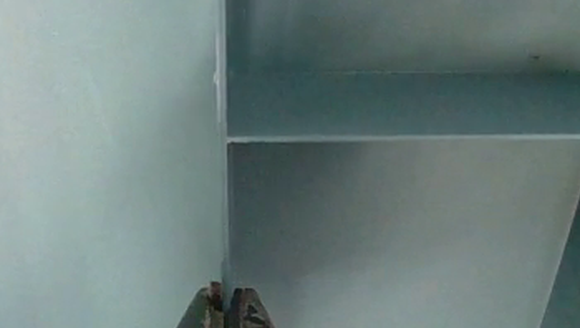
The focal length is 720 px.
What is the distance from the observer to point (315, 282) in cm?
16.7

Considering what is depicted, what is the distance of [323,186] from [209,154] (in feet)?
0.084

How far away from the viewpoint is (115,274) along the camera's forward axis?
16.2 centimetres

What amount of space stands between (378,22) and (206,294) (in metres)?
0.061

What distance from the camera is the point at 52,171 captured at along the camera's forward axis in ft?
0.491

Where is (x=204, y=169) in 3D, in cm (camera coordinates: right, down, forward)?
(-1.8, 0.1, 15.2)

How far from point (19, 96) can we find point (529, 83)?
10.0 cm

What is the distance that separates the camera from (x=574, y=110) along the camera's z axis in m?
0.135

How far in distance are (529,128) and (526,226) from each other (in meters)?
0.042

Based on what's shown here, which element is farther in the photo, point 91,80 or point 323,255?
point 323,255

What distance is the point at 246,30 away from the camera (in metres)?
0.139

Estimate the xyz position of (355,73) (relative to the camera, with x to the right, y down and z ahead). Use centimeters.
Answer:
(1.2, -1.8, 14.4)

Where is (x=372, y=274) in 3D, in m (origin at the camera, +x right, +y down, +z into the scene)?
(0.019, 0.026, 0.167)

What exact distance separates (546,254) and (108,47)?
4.24 inches

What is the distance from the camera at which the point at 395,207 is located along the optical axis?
159 mm

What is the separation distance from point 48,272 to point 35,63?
0.051m

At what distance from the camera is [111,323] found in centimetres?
16.9

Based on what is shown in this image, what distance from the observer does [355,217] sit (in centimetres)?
15.9

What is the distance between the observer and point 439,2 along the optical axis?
139mm
